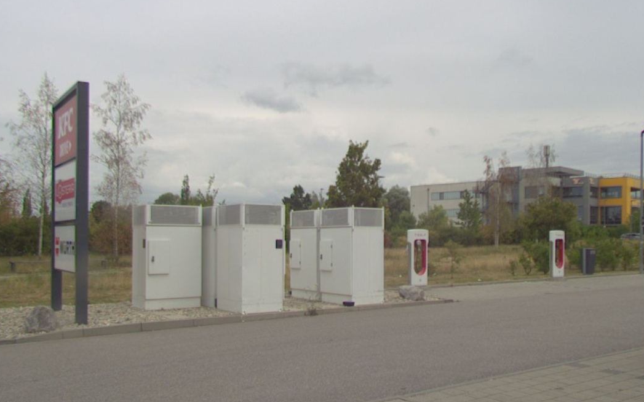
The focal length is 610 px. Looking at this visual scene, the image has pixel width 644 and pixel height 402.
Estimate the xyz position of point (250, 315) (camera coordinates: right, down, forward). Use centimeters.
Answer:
(-147, 228, 1250)

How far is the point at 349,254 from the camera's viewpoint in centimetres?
1414

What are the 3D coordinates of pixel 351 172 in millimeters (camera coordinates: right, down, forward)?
(1384, -1282, 28532)

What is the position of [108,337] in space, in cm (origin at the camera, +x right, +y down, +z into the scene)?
(-376, 234, 1081)

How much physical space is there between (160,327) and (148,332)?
22 cm

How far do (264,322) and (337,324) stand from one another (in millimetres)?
1655

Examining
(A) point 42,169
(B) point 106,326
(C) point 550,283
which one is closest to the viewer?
(B) point 106,326

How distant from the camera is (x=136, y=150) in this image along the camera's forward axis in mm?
31464

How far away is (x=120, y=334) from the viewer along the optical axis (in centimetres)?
1091

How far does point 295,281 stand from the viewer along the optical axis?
16.0 m

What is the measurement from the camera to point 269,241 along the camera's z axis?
12873 mm

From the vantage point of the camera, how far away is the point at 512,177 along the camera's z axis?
52672mm

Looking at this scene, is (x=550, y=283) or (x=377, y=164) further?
(x=377, y=164)

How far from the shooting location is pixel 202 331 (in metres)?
11.5

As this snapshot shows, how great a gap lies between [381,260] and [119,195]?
2000 cm

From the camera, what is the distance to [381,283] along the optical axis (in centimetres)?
1449

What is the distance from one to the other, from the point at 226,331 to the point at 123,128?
22089 mm

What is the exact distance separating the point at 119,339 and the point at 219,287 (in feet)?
10.2

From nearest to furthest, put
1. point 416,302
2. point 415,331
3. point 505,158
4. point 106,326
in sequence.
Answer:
point 415,331, point 106,326, point 416,302, point 505,158

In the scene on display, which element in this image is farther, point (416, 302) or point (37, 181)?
point (37, 181)

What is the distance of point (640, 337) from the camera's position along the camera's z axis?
8891mm

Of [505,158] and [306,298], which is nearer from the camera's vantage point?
[306,298]

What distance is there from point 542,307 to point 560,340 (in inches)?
237
